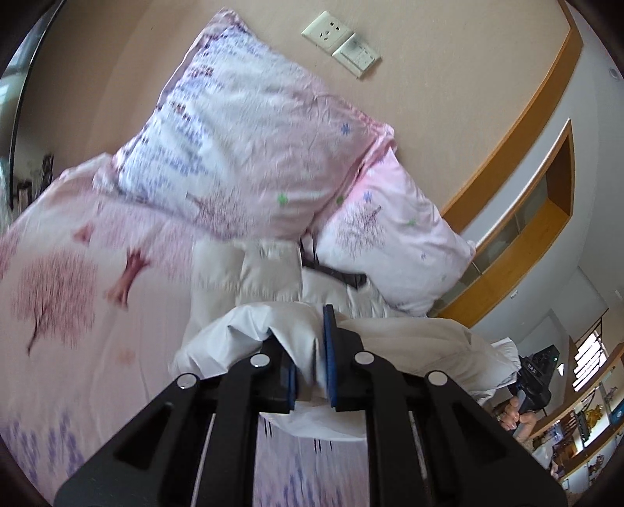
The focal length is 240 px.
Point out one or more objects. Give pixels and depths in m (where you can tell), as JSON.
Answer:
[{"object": "pink bedsheet", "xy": [78, 273]}, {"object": "white garment", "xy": [242, 327], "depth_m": 0.095}]

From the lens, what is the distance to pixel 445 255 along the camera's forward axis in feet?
2.04

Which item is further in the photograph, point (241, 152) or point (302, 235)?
point (302, 235)

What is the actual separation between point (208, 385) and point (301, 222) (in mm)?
468

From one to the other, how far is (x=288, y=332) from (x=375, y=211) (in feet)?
1.68

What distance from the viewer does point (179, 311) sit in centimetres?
27.9

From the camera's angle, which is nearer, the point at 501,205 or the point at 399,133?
the point at 399,133

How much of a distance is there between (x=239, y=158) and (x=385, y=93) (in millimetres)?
388

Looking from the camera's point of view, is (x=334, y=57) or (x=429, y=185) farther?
(x=429, y=185)

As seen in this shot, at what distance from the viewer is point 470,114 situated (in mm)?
518

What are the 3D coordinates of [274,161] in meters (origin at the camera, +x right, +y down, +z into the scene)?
(-0.066, -0.173, 0.417)

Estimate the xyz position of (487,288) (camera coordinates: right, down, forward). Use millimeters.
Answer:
(1416, 271, 1521)

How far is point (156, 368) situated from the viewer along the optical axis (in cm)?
20.3

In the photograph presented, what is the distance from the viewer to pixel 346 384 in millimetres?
68

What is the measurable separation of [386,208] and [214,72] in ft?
1.58

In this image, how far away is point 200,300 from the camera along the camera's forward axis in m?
0.27

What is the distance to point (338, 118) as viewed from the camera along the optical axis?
432 mm

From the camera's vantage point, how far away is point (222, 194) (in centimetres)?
39.3
